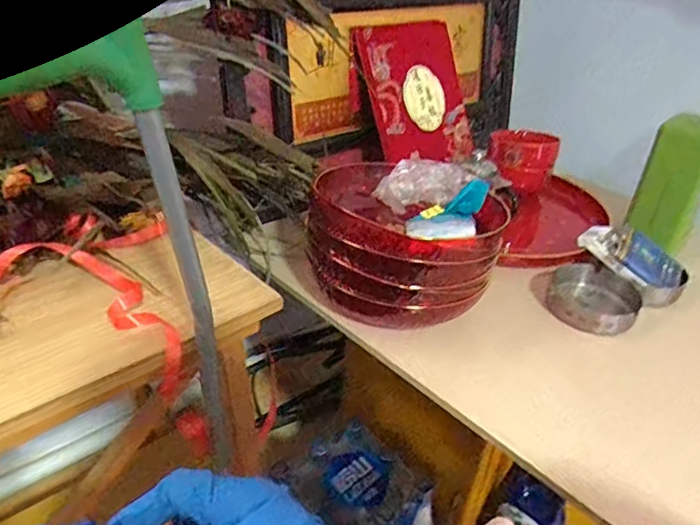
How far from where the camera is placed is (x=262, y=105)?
0.72 metres

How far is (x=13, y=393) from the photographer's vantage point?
415mm

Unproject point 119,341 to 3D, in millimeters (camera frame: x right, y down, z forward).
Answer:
(-185, 63, 456)

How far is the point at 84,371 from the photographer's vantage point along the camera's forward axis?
436mm

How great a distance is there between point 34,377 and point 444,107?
649 millimetres

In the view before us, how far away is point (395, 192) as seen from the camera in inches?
24.35

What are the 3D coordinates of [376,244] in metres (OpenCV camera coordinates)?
(0.025, -0.017, 0.532)

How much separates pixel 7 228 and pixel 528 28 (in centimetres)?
153.8

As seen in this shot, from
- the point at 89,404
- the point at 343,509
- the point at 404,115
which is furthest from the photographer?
the point at 404,115

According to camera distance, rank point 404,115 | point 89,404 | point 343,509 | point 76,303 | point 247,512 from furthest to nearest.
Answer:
1. point 404,115
2. point 343,509
3. point 76,303
4. point 89,404
5. point 247,512

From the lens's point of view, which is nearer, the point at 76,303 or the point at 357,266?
the point at 76,303

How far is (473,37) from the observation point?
95.0cm

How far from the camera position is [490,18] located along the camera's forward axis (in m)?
0.97

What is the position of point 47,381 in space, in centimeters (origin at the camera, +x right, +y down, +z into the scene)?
(-22.7, 9.0, 42.7)

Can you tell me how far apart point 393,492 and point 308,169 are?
0.44 meters

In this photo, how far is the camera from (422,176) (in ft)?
2.08

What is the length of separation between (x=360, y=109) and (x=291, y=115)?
0.355 feet

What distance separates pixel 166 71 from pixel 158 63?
17 millimetres

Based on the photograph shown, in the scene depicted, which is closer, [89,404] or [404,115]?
[89,404]

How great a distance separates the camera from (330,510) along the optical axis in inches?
28.51

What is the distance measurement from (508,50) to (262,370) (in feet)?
2.49

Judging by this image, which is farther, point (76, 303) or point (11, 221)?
point (11, 221)

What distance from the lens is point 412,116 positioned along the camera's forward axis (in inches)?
32.63
